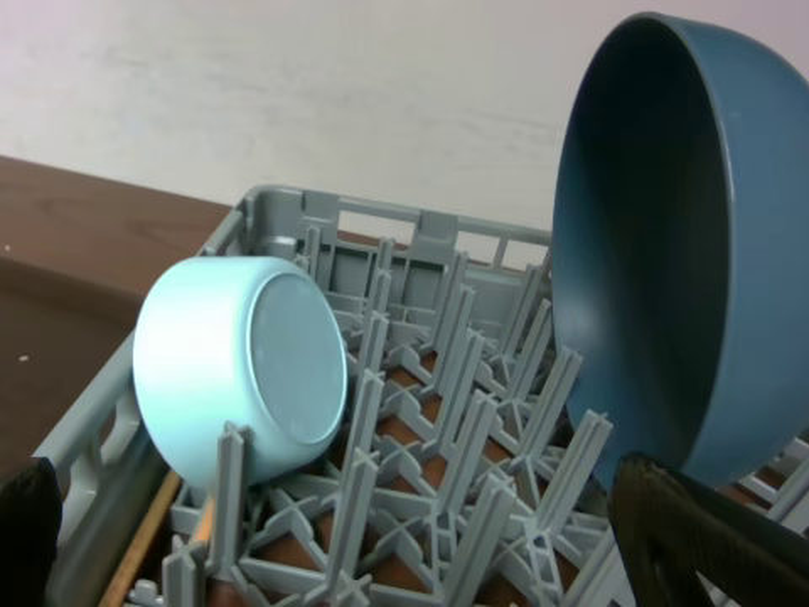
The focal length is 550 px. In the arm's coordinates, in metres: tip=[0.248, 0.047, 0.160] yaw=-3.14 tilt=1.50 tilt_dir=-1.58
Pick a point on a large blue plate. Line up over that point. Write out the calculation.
Large blue plate: at (710, 253)
Spot straight below the gripper: below the image
Error right in the image ≈ 0.176 m
Error up in the image ≈ 0.167 m
Image right, in the arm's axes = (cos(yaw), sin(yaw)) = (cos(-3.14), sin(-3.14)) = (-1.000, -0.002)
Image up, in the arm's axes = (-sin(yaw), cos(yaw)) = (0.002, -1.000)
Move = error right * image right + error up * image up = 0.176 * (-1.000, -0.002) + 0.167 * (0.002, -1.000) = (-0.176, -0.167) m
Target = tip + move = (0.248, 0.047) + (-0.176, -0.167) = (0.072, -0.120) m
Length of the move = sqrt((-0.176)^2 + (-0.167)^2) = 0.243 m
Already lined up (within 0.02 m)? 0.243 >= 0.02, so no
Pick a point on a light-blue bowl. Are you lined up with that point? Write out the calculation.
Light-blue bowl: at (246, 380)
Spot straight below the gripper: below the image
Error right in the image ≈ -0.029 m
Error up in the image ≈ 0.113 m
Image right, in the arm's axes = (cos(yaw), sin(yaw)) = (cos(-3.14), sin(-3.14)) = (-1.000, -0.002)
Image up, in the arm's axes = (-sin(yaw), cos(yaw)) = (0.002, -1.000)
Move = error right * image right + error up * image up = -0.029 * (-1.000, -0.002) + 0.113 * (0.002, -1.000) = (0.029, -0.113) m
Target = tip + move = (0.248, 0.047) + (0.029, -0.113) = (0.277, -0.066) m
Length of the move = sqrt(0.029^2 + (-0.113)^2) = 0.117 m
Lined up (within 0.02 m)? 0.117 >= 0.02, so no
